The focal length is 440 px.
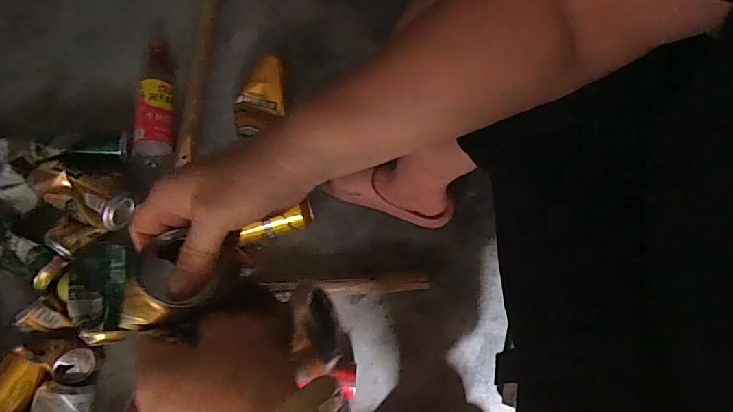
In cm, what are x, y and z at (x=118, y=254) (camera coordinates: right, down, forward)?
(-41.4, 8.0, 73.8)

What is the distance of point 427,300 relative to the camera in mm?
758

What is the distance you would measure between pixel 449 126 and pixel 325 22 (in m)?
0.743

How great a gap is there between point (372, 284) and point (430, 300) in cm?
11.1

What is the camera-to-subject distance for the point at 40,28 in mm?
902

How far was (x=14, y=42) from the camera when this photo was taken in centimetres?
90.1

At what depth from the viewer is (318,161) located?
0.269m

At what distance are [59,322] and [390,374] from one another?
20.83 inches

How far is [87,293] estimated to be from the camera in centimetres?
70.3

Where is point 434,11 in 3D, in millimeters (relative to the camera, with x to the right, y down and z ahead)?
(44, -125, 285)

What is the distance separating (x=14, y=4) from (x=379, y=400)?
1.054 m

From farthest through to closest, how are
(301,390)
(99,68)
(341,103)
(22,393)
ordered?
(99,68) → (22,393) → (341,103) → (301,390)

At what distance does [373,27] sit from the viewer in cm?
96.2

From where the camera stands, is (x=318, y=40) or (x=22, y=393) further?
(x=318, y=40)

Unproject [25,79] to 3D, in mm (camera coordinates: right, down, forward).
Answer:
(-701, -259, 909)

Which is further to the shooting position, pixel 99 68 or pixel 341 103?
pixel 99 68

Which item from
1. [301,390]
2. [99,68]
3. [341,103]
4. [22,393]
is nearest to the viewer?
[301,390]

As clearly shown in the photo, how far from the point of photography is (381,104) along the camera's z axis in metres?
0.264

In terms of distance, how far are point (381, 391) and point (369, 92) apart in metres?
0.581

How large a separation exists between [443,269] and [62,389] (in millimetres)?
618

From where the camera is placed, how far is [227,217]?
0.255 m

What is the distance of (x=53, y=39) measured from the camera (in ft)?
2.912

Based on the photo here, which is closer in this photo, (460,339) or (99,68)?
(460,339)
